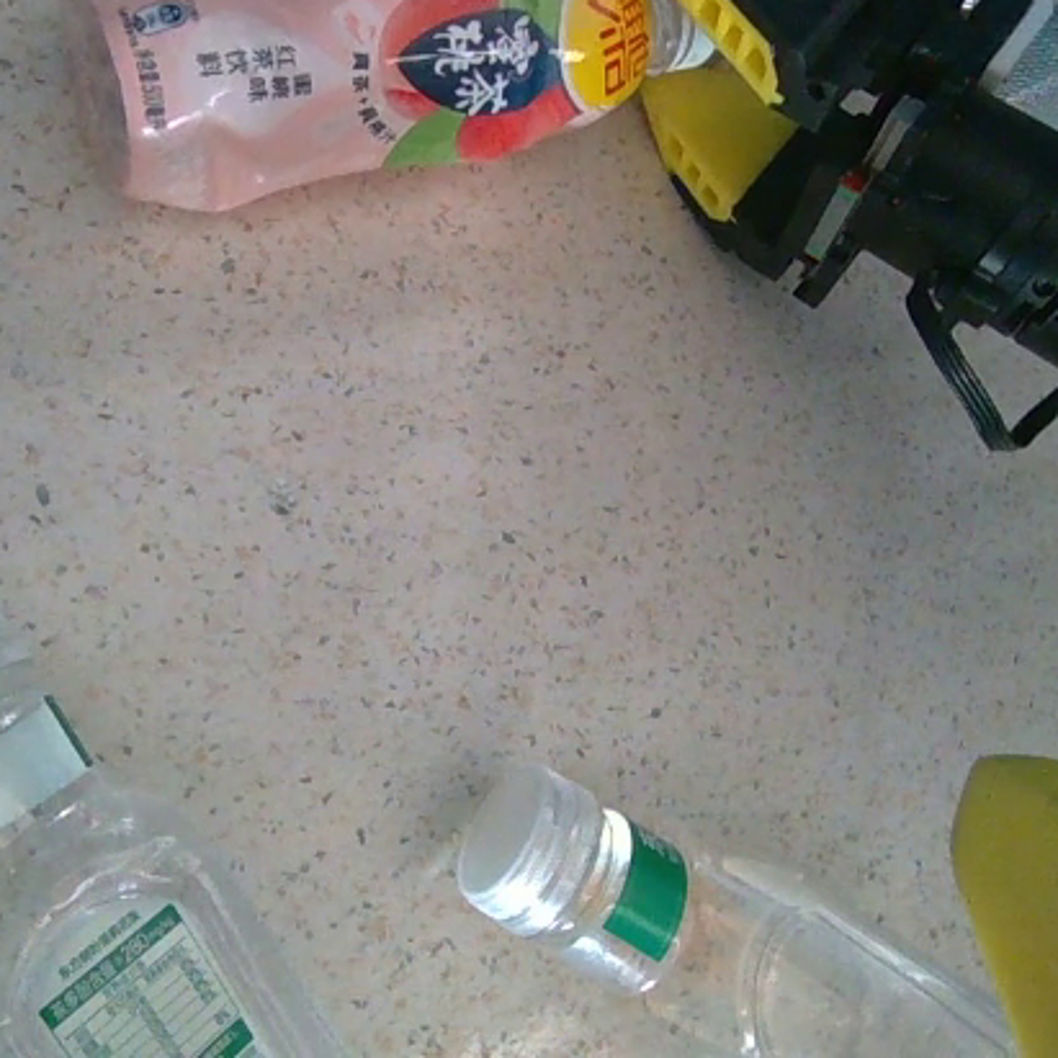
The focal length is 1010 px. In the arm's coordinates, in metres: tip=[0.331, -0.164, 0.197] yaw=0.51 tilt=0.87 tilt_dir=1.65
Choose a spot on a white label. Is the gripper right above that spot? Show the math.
White label: pixel (153, 997)
Spot straight below the gripper: (137, 765)
Error right in the image ~ -0.003 m
Error up in the image ~ -0.042 m
Image right, in the arm's axes = (cos(yaw), sin(yaw)) = (cos(0.51), sin(0.51)) = (0.873, 0.488)
Image up, in the arm's axes = (-sin(yaw), cos(yaw)) = (-0.488, 0.873)
Move = error right * image right + error up * image up = -0.003 * (0.873, 0.488) + (-0.042) * (-0.488, 0.873) = (0.018, -0.038) m
Goal = tip + move = (0.331, -0.164) + (0.018, -0.038) = (0.349, -0.202) m
Distance to move = sqrt(0.018**2 + (-0.038)**2) = 0.042 m
Lined up (within 0.02 m)? 0.042 >= 0.02, so no
